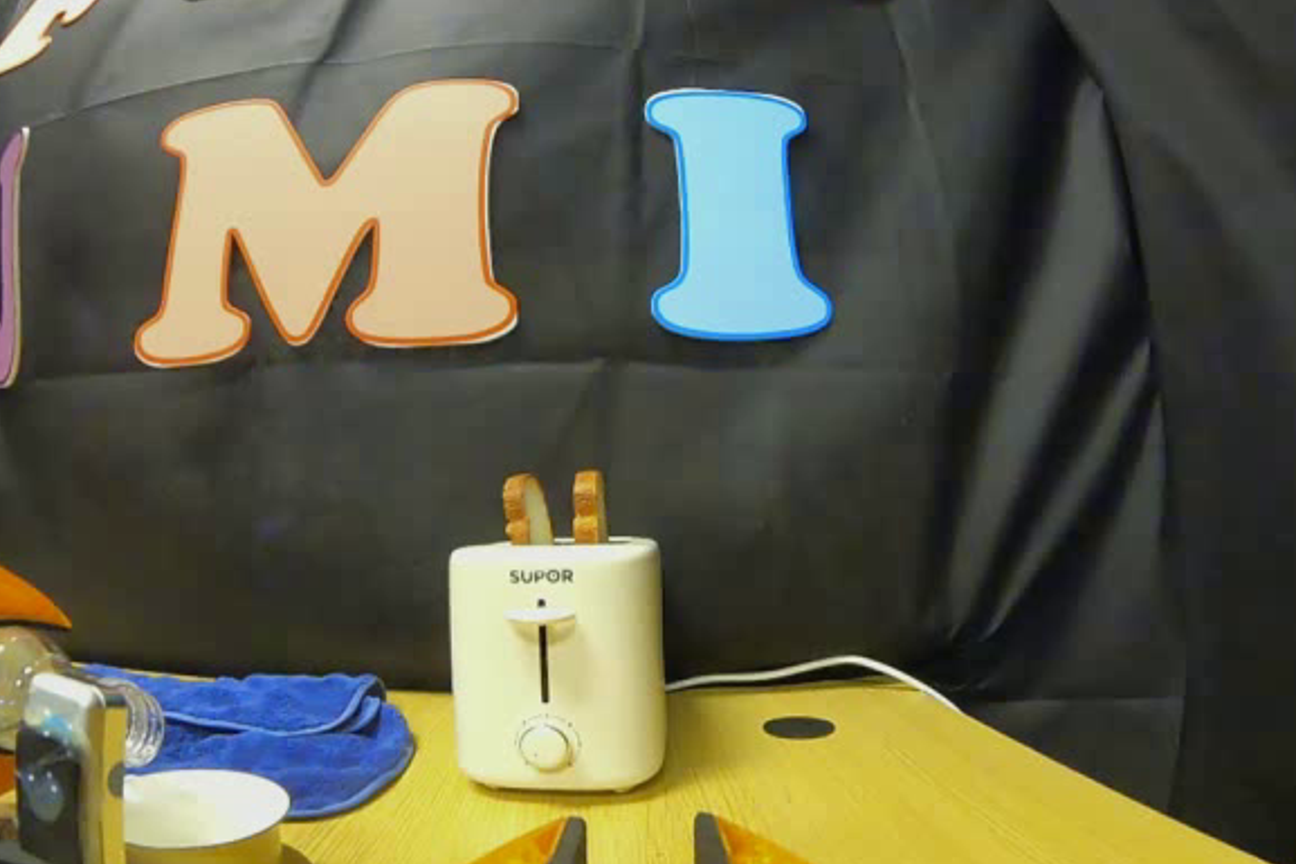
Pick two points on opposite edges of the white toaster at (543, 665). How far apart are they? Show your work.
Actual size ≈ 13.3 cm
Edges: (453, 668), (664, 662)
Apparent size = √((664 - 453)² + (668 - 662)²) = 211 px
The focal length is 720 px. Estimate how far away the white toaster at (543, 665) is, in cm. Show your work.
Distance = focal length × actual size / apparent size = 720 × 13.3 / 211 = 45.4 cm
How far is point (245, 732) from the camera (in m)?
0.447
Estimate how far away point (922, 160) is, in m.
0.654
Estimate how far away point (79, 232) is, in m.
0.552
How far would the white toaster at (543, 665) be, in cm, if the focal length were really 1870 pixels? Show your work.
Distance = focal length × actual size / apparent size = 1870 × 13.3 / 211 = 117.9 cm
